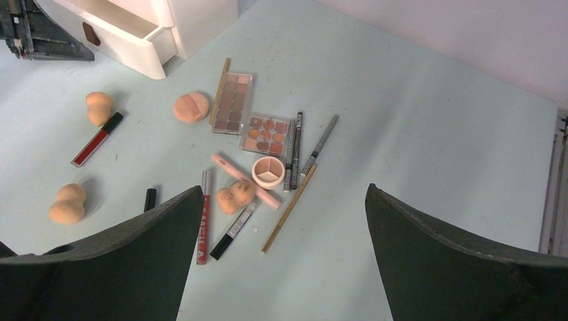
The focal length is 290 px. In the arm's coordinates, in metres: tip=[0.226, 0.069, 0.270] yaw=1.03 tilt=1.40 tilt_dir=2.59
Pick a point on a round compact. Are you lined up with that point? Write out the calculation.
Round compact: at (268, 171)
Where the gripper would land, going straight down: (272, 269)
Offset right in the picture ≈ -0.010 m
Offset up in the picture ≈ 0.137 m
Picture right, in the arm's axes = (cos(yaw), sin(yaw)) = (cos(1.03), sin(1.03)) = (0.515, 0.857)
Picture up, in the arm's axes = (-sin(yaw), cos(yaw)) = (-0.857, 0.515)
Move = offset right × picture right + offset up × picture up = -0.010 × (0.515, 0.857) + 0.137 × (-0.857, 0.515) = (-0.123, 0.062) m
Target = tip + move = (0.226, 0.069) + (-0.123, 0.062) = (0.103, 0.131) m
Length of the move = √((-0.123)² + 0.062²) = 0.138 m
Lined up (within 0.02 m)? 0.138 ≥ 0.02, so no
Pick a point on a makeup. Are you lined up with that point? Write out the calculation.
Makeup: at (266, 132)
Where the gripper would land, going straight down: (272, 269)
Offset right in the picture ≈ -0.015 m
Offset up in the picture ≈ 0.211 m
Picture right, in the arm's axes = (cos(yaw), sin(yaw)) = (cos(1.03), sin(1.03)) = (0.515, 0.857)
Picture up, in the arm's axes = (-sin(yaw), cos(yaw)) = (-0.857, 0.515)
Move = offset right × picture right + offset up × picture up = -0.015 × (0.515, 0.857) + 0.211 × (-0.857, 0.515) = (-0.189, 0.096) m
Target = tip + move = (0.226, 0.069) + (-0.189, 0.096) = (0.037, 0.165) m
Length of the move = √((-0.189)² + 0.096²) = 0.212 m
Lined up (within 0.02 m)? 0.212 ≥ 0.02, so no
